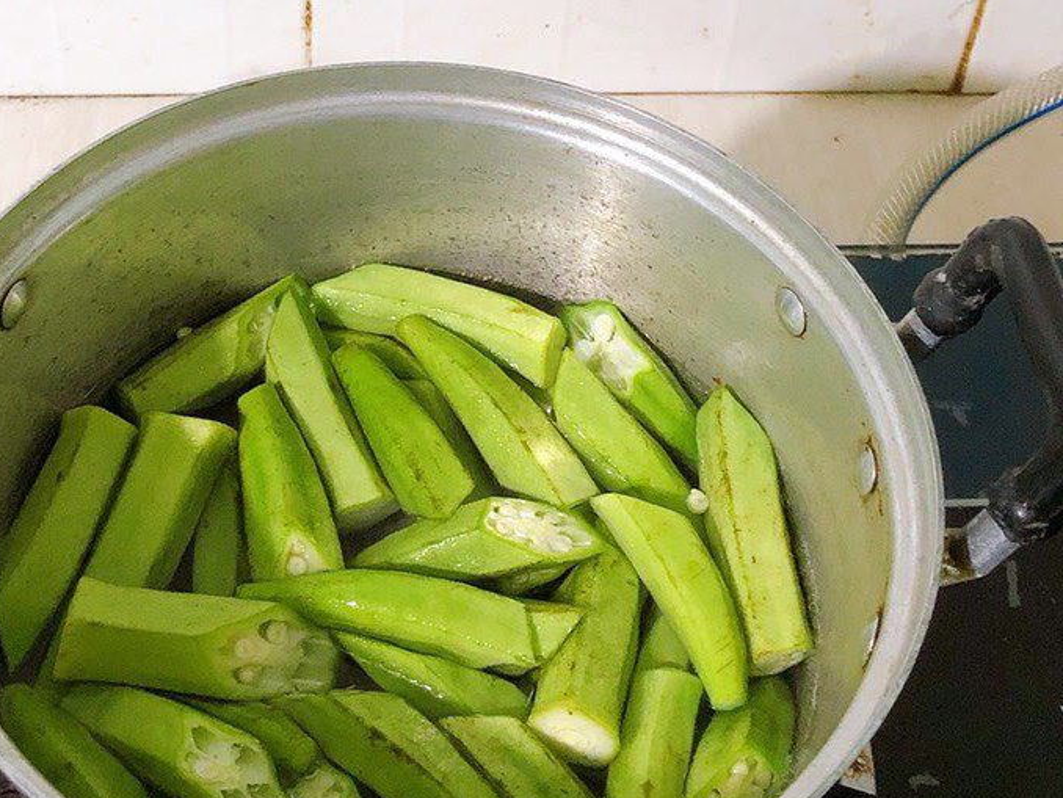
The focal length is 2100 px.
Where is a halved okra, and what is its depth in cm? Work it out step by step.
Location: (411, 612)
Endpoints: (242, 587), (530, 637)
Apparent size = sqrt((530 - 242)**2 + (637 - 587)**2) = 292 px
Real size ~ 6.9 cm
Depth = focal length * real size / apparent size = 2100 * 6.9 / 292 = 49.6 cm
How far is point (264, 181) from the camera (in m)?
0.518
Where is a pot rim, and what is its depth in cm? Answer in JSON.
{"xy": [745, 212], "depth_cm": 48.5}
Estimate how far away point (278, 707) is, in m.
0.489
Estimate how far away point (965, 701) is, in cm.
51.8
